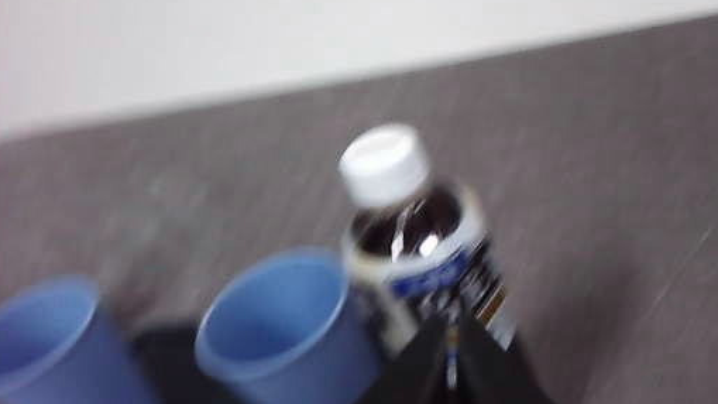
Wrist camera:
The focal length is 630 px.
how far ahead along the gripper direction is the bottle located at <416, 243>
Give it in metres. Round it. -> 0.11 m.
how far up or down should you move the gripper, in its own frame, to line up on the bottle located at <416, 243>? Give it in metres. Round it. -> 0.04 m down.
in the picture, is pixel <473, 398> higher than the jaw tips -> No.
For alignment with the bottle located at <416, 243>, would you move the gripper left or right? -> Left.
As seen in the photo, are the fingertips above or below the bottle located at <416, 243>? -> Below.
